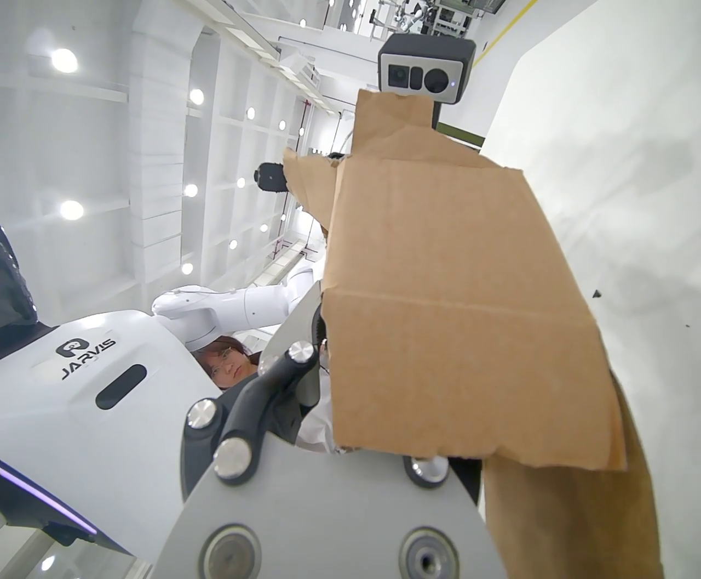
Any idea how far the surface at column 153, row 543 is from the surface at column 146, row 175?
approximately 488.0 cm
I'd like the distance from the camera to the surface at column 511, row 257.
approximately 7.8 cm
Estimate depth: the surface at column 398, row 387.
approximately 5.9 cm
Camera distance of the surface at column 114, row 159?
approximately 363.5 cm
